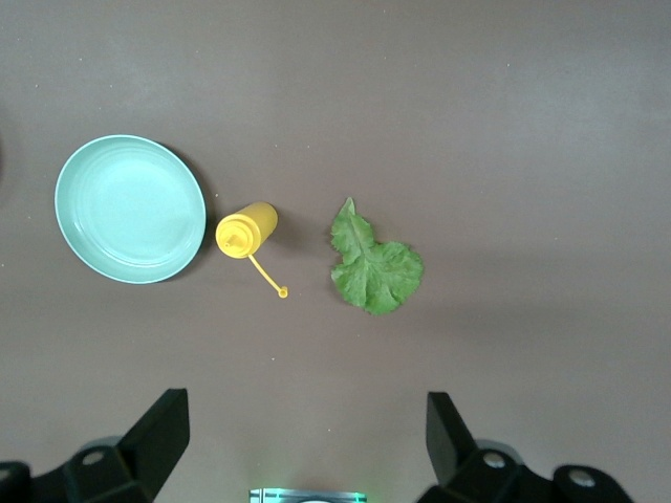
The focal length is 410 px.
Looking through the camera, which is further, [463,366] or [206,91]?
[463,366]

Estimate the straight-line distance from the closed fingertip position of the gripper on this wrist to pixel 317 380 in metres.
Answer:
0.480

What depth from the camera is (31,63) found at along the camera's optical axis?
51.3 cm

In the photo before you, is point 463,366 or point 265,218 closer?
point 265,218

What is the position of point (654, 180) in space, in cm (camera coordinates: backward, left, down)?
(-55.0, -43.3, -10.0)

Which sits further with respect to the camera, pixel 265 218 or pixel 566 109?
pixel 566 109

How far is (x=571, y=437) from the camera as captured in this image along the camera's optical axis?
0.648m

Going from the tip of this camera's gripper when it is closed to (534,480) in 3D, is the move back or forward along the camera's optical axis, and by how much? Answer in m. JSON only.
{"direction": "back", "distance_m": 0.060}

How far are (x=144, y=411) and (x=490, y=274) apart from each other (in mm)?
571

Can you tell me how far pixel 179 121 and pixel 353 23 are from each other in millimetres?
255

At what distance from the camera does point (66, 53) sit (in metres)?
0.510

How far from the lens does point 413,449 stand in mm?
654

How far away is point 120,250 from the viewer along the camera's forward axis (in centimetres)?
56.6

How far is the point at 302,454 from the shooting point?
2.152 ft

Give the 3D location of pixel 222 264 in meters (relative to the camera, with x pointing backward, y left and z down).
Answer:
(-0.578, 0.164, 0.016)

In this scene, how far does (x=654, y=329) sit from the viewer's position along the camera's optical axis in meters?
0.603

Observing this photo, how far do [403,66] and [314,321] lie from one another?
36.8 cm

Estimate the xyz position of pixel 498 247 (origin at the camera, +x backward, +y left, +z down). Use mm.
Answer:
(-573, -227, -8)

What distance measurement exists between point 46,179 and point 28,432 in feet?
1.345

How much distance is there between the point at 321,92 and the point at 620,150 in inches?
16.03

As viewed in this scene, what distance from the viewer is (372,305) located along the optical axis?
582 millimetres

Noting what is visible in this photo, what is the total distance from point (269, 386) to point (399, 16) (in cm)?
54.6

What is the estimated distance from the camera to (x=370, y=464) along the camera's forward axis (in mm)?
661

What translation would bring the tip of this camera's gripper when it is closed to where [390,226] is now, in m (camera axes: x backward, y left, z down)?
(-0.402, -0.084, -0.097)

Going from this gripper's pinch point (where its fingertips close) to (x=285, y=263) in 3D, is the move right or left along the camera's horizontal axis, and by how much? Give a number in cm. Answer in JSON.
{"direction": "left", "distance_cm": 6.4}
